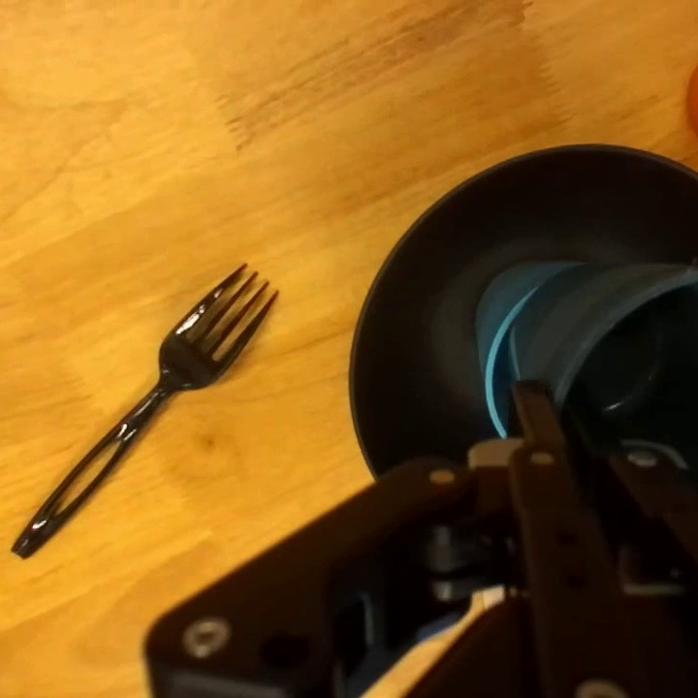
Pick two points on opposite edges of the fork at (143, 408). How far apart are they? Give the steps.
Physical size: about 17.7 cm
Opposite edges: (12, 546), (265, 281)
Size in pixels = sqrt((265 - 12)^2 + (546 - 281)^2) = 366 px
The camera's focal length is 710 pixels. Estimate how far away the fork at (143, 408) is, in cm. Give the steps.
Depth = focal length * physical size / size in pixels = 710 * 17.7 / 366 = 34.3 cm
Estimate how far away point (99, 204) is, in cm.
30.0
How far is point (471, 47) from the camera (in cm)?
29.5
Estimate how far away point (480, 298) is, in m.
0.311
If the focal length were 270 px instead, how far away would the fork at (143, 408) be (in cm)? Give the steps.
Depth = focal length * physical size / size in pixels = 270 * 17.7 / 366 = 13.1 cm
